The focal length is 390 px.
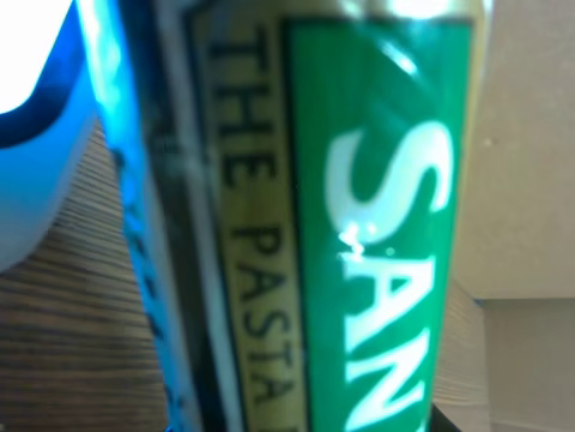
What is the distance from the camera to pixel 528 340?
0.549 metres

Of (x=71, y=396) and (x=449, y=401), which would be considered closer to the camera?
(x=71, y=396)

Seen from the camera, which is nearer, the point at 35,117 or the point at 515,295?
the point at 35,117

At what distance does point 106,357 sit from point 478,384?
1.791 feet

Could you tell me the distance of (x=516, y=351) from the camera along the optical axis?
1.824 ft

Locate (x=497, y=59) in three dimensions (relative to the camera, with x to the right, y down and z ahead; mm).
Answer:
(119, -89, 211)

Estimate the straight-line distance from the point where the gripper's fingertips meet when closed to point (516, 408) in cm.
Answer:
61.3

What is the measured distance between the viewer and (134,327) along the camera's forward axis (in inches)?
6.24

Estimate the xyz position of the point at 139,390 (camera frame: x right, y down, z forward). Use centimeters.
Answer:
(-5.8, 6.8, 15.6)

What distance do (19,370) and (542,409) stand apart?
64.8cm

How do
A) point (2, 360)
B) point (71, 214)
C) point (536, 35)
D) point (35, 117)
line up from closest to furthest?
point (35, 117) < point (2, 360) < point (71, 214) < point (536, 35)

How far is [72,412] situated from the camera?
0.136 meters

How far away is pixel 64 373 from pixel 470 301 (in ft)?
1.788

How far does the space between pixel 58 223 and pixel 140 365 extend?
6.3 cm

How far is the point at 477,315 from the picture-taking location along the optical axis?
569 mm

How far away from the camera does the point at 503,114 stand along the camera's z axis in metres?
0.249

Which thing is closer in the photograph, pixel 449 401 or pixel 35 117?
pixel 35 117

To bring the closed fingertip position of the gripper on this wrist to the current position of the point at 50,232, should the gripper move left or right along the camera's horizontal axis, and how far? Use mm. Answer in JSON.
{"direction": "left", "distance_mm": 88}

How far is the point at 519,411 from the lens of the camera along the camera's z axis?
0.545 meters

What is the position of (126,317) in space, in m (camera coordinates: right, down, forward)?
(-0.063, 0.040, 0.156)

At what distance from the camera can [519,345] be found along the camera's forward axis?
1.821ft

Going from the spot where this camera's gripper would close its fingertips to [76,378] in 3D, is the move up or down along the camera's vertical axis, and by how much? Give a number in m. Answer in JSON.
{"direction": "down", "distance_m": 0.022}

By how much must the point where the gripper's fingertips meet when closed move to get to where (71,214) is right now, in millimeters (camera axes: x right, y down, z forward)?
(-85, -35, 52)

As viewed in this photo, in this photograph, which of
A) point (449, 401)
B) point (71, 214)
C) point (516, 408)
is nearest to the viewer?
point (71, 214)

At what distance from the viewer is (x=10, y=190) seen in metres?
0.083

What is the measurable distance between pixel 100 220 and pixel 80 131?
0.218 feet
